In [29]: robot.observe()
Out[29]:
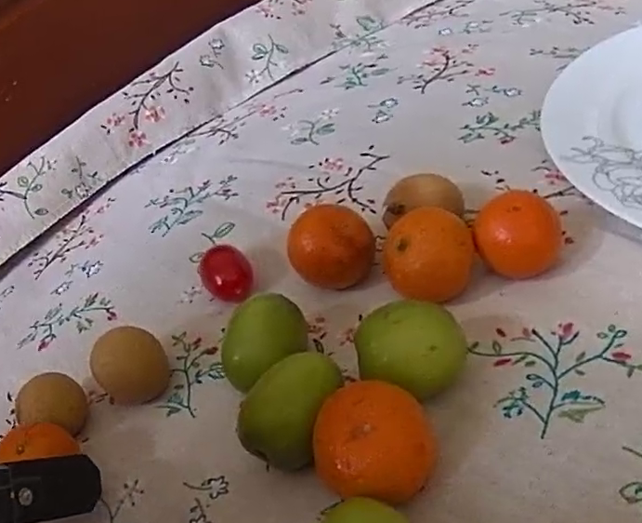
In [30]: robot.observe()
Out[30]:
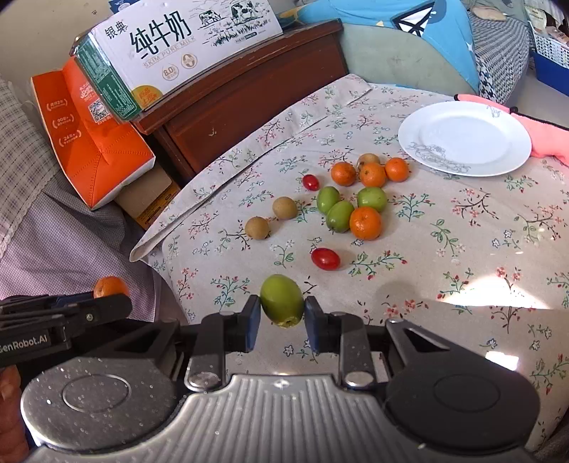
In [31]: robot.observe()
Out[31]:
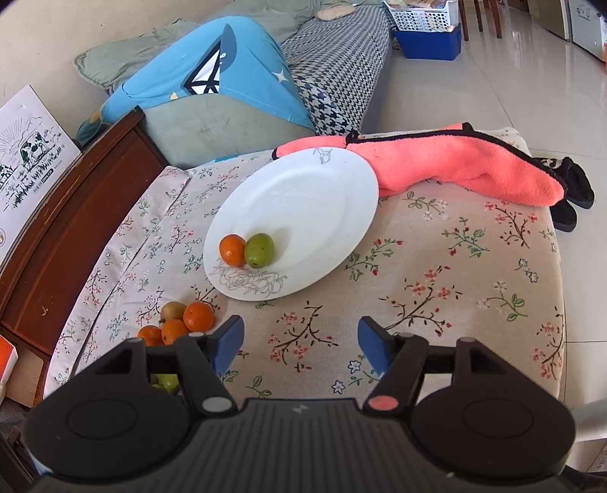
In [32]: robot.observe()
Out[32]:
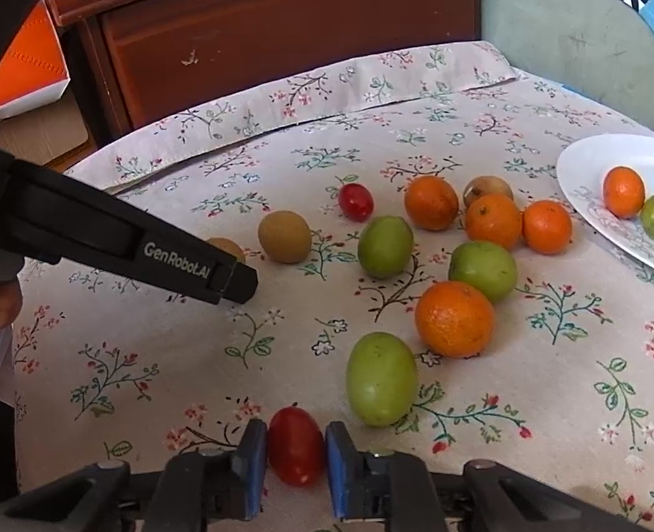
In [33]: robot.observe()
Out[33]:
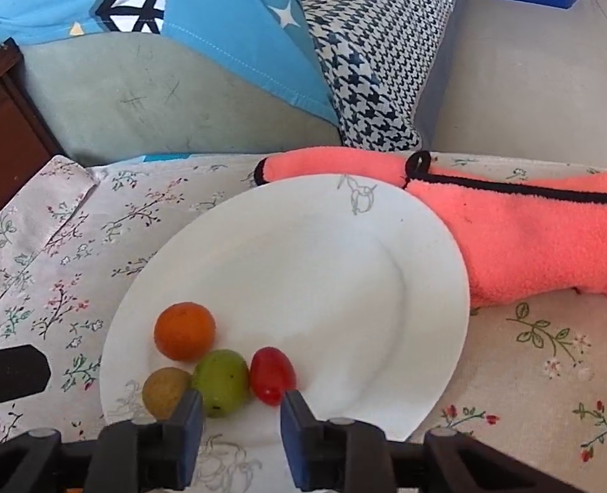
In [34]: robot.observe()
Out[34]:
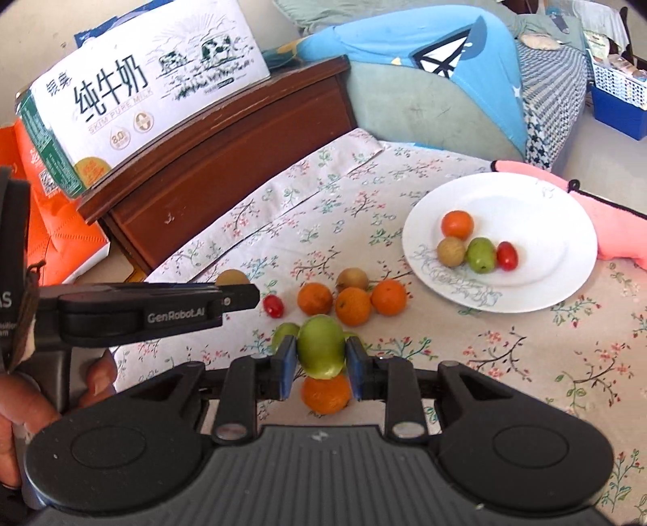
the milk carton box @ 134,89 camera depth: 0.316m.
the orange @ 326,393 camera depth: 0.196m.
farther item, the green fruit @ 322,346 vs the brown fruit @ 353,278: The brown fruit.
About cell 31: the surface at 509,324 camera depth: 0.159m.
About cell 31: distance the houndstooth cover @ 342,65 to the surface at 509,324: 0.718m.
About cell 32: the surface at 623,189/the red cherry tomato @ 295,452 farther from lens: The surface at 623,189.
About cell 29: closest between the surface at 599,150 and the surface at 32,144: The surface at 599,150.
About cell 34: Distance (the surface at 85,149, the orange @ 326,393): 0.434m.
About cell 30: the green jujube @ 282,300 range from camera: 0.137m.
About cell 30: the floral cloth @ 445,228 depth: 0.233m.
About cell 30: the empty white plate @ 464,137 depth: 0.296m.
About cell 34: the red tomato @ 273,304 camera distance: 0.292m.
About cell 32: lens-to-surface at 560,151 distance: 0.350m.
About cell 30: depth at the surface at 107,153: 0.419m.
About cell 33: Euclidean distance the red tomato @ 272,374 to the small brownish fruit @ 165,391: 0.053m.
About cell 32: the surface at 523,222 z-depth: 0.242m.
